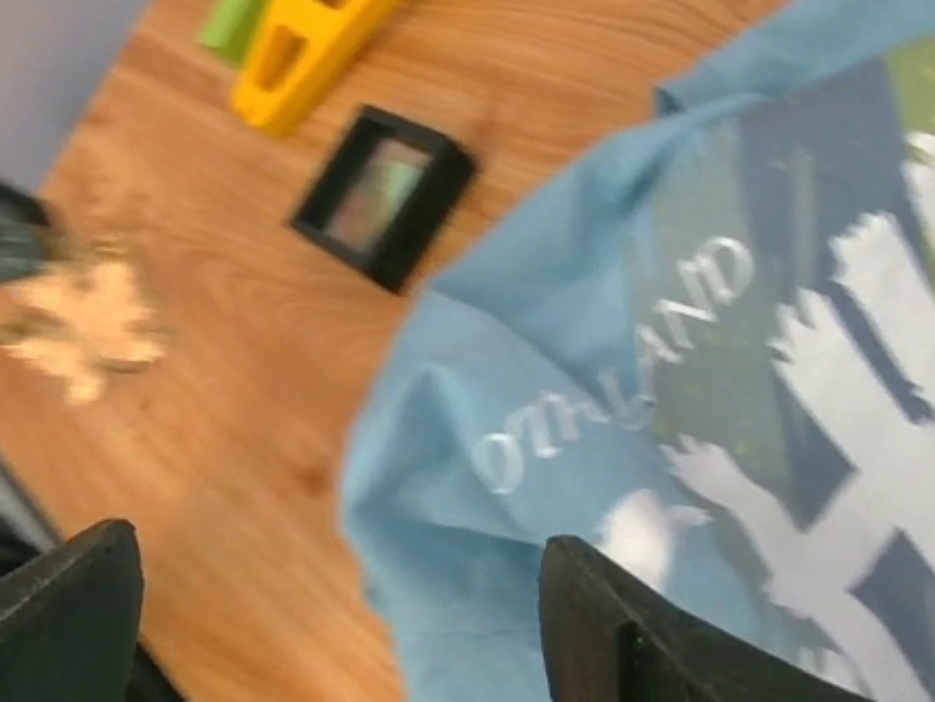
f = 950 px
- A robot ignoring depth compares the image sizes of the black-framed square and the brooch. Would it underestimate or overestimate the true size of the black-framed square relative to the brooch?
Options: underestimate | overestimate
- underestimate
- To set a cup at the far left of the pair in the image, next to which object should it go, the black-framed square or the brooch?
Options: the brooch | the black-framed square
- the brooch
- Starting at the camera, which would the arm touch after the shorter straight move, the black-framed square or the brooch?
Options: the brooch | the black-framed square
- the brooch
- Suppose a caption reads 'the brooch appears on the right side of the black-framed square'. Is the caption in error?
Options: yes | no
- yes
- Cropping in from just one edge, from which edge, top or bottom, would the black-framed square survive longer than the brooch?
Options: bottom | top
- bottom
